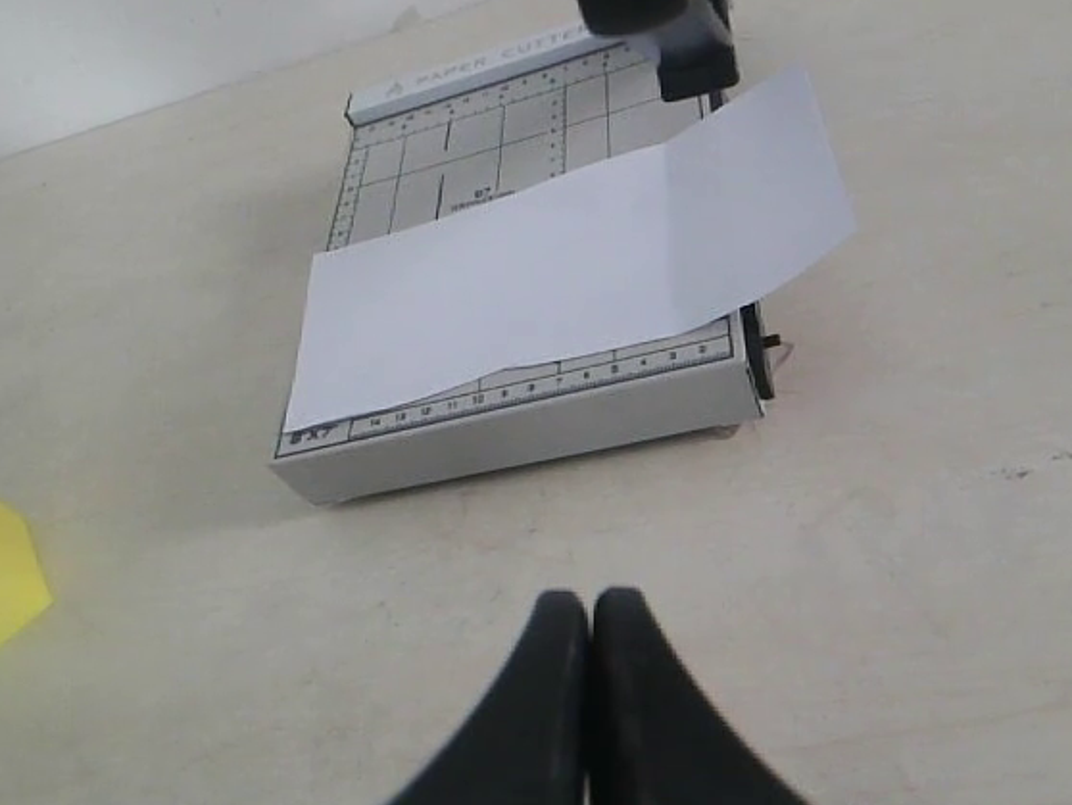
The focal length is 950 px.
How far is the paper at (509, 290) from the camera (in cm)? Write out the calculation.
True span ≈ 21.4 cm
Opposite edges: (296, 374), (834, 163)
Span in pixels = √((834 − 296)² + (374 − 163)²) = 578 px
Distance = focal length × true span ÷ span in pixels = 950 × 21.4 ÷ 578 = 35.2 cm
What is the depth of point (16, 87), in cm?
65.0
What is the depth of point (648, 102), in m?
0.40
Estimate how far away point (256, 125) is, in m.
0.59
